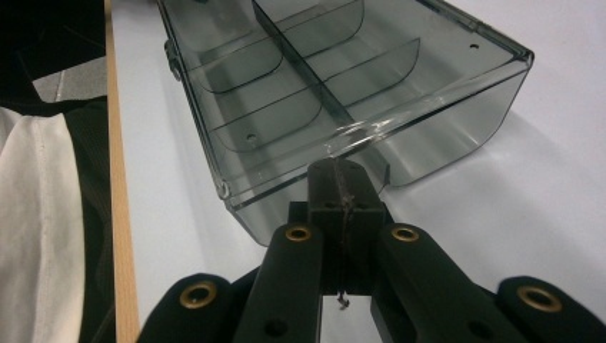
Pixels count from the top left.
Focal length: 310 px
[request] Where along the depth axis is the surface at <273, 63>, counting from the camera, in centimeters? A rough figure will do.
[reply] The distance from the camera to the surface at <273, 63> is 21 centimeters.
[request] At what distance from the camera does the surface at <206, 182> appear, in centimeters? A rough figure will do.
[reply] The camera sees the surface at <206, 182> at a depth of 17 centimeters.
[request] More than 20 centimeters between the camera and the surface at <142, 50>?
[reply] yes
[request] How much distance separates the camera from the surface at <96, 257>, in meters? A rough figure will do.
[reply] The surface at <96, 257> sits 0.20 meters from the camera.
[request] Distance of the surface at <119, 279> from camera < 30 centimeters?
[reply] yes
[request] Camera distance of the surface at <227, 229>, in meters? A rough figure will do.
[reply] From the lens, the surface at <227, 229> is about 0.15 meters away.
